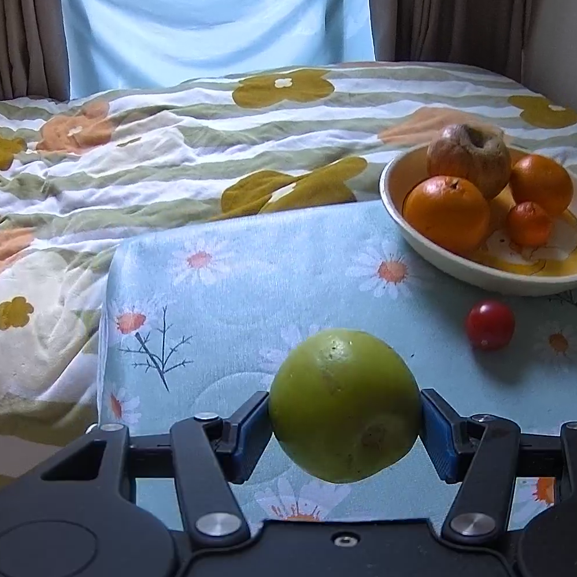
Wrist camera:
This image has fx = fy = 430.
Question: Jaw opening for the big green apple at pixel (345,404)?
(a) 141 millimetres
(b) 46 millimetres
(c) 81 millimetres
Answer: b

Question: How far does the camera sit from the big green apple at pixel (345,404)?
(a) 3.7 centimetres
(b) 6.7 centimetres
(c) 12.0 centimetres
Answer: c

